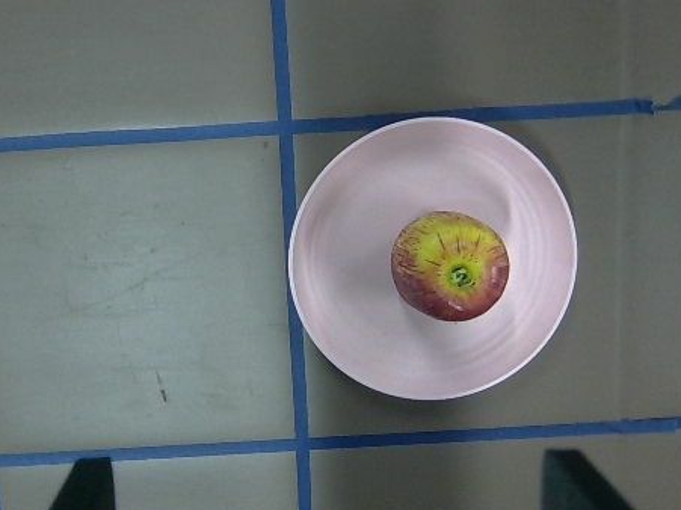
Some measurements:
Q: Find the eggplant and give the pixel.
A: I don't see the eggplant anywhere in the frame.
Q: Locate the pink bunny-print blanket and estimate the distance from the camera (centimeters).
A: I don't see any pink bunny-print blanket in this image.
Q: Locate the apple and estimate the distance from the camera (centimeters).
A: column 450, row 266, 43.7 centimeters
